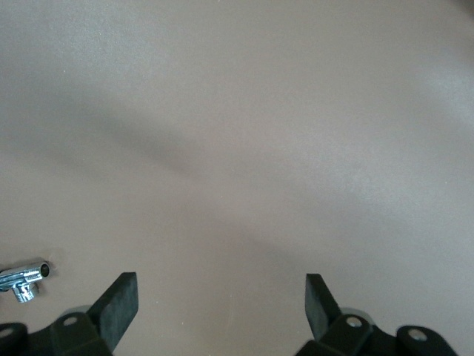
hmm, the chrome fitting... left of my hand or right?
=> Left.
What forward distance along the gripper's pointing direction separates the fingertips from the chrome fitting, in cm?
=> About 13.1 cm.
